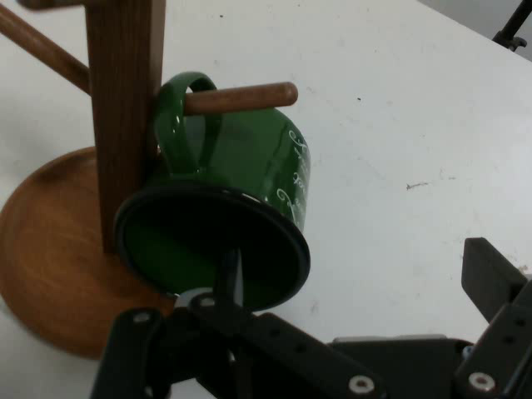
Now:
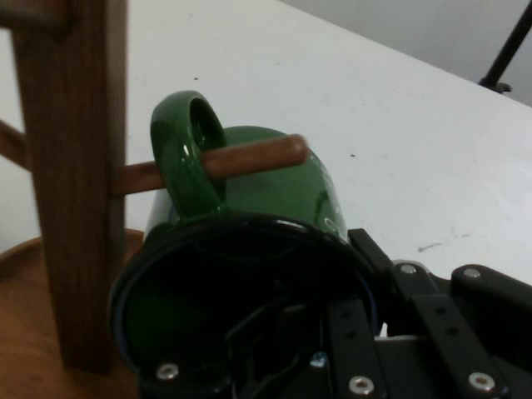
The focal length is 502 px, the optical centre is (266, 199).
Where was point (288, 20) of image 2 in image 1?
out of view
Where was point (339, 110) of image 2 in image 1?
[353, 54]
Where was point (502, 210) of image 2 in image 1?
[490, 158]
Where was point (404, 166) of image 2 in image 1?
[406, 111]
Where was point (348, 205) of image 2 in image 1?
[349, 143]
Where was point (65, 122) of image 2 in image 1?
[119, 63]
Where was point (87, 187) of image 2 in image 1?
[132, 111]
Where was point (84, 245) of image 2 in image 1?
[126, 155]
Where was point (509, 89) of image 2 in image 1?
[525, 44]
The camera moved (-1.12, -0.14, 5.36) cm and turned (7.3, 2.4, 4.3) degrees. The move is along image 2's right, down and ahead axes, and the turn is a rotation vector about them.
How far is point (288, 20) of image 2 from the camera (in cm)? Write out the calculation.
In image 1: out of view, so can't triangulate
Depth by eye: about 55.8 cm
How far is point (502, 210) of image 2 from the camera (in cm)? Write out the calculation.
In image 1: (490, 158)
Lens distortion: small
Corrected for the turn = (490, 158) rotated by (-7.3, -2.4, -4.3) degrees = (463, 207)
Parallax in x = 463 - 502 = -39 px
Pixels from centre = 463 - 266 = 197 px
Depth = (focal length * move right - pixels from centre * move ahead) / parallax = (502 * (-1.12) - 197 * 5.36) / (-39) = (-562.24 - 1055.92) / (-39) = -1618.16 / (-39) = 41.5 cm
